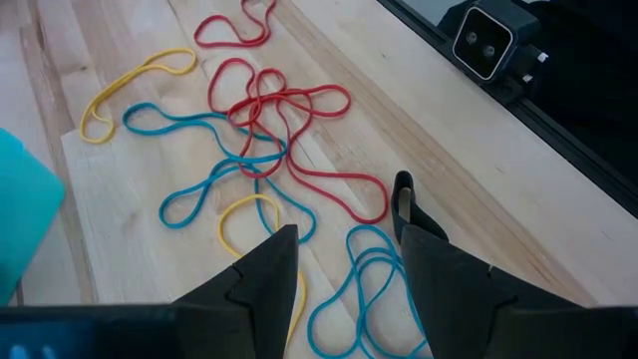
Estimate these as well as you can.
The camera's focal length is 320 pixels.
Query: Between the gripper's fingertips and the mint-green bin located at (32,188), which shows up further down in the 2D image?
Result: the gripper's fingertips
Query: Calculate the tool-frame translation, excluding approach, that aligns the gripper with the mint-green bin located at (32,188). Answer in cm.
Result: left: 20.5 cm; down: 2.2 cm
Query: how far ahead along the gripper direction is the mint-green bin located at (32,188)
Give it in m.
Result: 0.102 m
